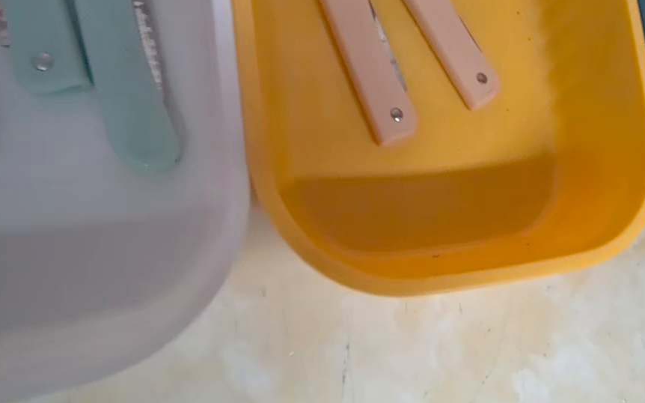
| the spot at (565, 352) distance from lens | 0.232 meters |
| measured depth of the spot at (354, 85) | 0.237 meters |
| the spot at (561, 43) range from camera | 0.239 meters |
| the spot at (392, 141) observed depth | 0.236 meters |
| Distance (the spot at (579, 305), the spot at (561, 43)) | 0.129 meters |
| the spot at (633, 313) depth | 0.238 meters |
